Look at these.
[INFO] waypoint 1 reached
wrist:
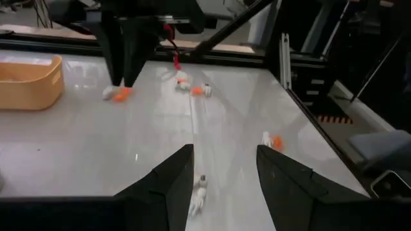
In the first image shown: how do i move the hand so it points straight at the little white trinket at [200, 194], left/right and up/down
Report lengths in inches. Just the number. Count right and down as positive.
-0.8, 4.8
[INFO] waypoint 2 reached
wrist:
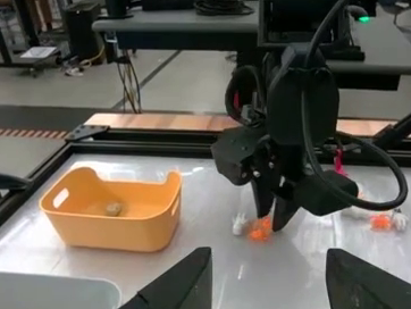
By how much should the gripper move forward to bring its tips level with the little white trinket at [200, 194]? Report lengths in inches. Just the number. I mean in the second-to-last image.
4.5
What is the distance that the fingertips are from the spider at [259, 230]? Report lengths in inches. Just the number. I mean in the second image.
13.7
